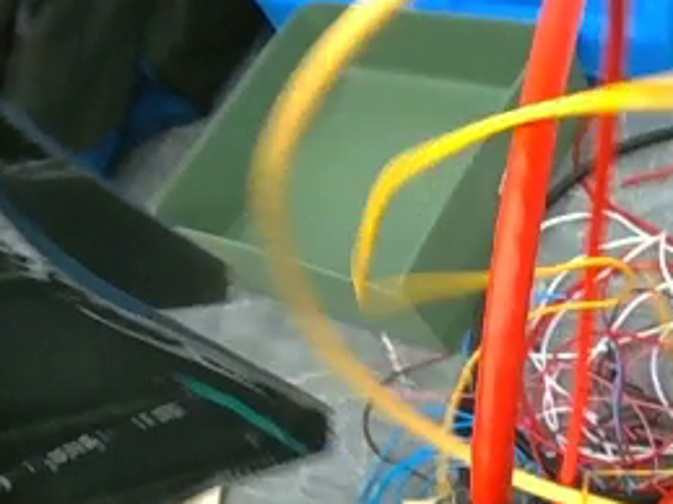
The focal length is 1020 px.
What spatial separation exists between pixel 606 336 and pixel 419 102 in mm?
235

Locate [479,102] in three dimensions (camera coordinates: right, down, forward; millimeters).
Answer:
(90, -92, 641)

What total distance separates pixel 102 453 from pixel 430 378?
1.117 feet

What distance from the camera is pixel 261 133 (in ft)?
2.22

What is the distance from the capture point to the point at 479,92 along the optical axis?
2.118ft

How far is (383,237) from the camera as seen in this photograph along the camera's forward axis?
602mm

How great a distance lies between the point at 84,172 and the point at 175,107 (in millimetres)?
468

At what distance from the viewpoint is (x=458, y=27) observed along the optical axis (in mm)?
615

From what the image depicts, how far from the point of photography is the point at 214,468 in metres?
0.22

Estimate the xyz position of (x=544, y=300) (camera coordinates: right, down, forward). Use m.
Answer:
(0.110, 0.025, 0.530)

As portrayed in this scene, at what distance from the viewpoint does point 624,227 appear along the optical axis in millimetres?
535

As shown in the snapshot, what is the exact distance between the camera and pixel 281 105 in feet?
2.19

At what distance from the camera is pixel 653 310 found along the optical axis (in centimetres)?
49.2

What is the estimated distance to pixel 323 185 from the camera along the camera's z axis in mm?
661

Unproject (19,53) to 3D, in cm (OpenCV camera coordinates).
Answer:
(-18.5, -11.6, 66.5)

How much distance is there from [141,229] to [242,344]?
12.52 inches

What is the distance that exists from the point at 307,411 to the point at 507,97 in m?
0.44

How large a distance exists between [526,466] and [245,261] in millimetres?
215
